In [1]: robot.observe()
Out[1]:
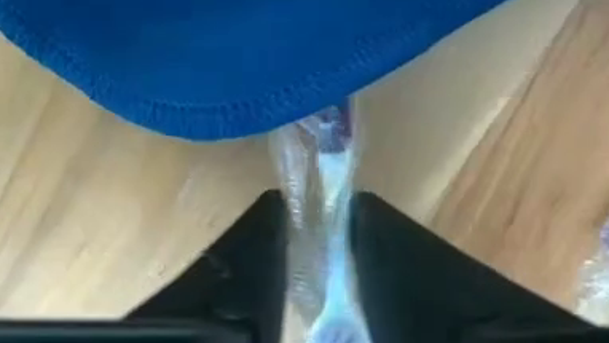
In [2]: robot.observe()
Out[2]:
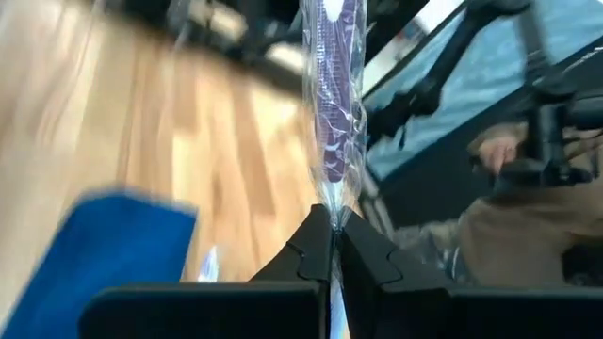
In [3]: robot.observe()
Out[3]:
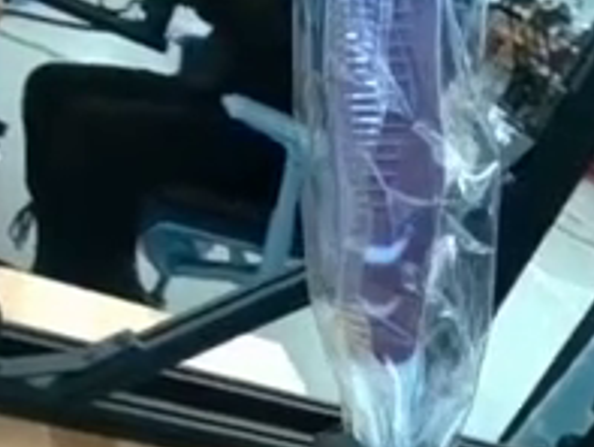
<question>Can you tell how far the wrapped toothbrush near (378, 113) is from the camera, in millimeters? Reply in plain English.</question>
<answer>The wrapped toothbrush near (378, 113) sits about 96 mm away.</answer>
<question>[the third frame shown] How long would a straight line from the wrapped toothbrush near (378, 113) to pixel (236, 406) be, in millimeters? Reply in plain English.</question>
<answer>594 mm</answer>
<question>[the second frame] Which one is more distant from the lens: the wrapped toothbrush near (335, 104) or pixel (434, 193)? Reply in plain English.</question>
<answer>It would be pixel (434, 193).</answer>
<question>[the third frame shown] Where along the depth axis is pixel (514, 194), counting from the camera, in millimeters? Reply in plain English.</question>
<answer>Maybe 601 mm.</answer>
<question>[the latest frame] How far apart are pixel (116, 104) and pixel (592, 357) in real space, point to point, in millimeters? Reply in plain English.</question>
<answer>~1486 mm</answer>
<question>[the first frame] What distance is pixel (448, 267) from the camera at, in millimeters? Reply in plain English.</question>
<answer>It's roughly 74 mm from the lens.</answer>
